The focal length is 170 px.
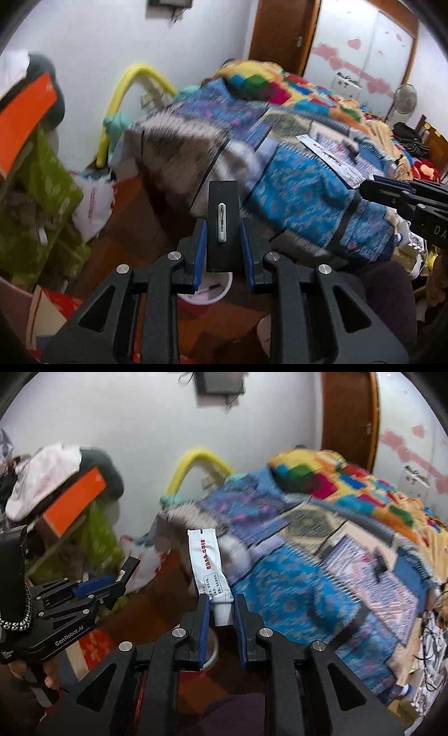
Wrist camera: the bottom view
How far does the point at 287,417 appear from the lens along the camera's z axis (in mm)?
1354

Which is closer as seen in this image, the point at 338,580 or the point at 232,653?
the point at 338,580

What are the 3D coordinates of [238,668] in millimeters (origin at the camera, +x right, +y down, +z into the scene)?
(81, 449, 588)

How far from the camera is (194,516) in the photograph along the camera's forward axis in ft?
1.563

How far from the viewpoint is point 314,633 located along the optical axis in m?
0.291

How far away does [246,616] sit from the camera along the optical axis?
8.8 cm

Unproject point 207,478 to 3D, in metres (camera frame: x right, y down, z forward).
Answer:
(-0.087, -0.603, 1.226)

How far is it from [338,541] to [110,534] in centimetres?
76.7

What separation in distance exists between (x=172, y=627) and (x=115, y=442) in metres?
1.030

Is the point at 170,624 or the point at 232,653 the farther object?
the point at 170,624

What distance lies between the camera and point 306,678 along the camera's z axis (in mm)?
53

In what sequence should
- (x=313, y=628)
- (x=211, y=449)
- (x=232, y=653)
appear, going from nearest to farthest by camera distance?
(x=313, y=628) → (x=232, y=653) → (x=211, y=449)

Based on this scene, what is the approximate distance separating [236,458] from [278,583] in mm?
1301

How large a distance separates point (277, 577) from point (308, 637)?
0.149 metres

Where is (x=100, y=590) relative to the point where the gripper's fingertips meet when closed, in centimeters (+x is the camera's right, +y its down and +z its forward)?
(-14.1, 0.3, 3.8)

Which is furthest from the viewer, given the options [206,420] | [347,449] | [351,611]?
[347,449]

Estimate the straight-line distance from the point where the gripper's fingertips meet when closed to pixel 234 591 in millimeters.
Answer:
256

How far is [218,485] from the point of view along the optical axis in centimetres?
132.6

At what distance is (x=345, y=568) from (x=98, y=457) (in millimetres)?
908

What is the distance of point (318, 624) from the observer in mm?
291

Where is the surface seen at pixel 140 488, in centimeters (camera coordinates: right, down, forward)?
(-48.7, -42.9, 93.5)

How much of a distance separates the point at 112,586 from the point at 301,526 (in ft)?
1.529

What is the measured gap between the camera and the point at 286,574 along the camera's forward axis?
0.343 metres

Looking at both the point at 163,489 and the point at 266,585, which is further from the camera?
the point at 163,489

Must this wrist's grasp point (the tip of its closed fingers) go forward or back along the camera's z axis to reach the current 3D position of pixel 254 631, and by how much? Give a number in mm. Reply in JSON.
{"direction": "back", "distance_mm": 52}

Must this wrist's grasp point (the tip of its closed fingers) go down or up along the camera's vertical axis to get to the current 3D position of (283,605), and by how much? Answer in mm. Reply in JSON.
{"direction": "down", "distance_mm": 63}

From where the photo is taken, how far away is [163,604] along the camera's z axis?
0.833 meters
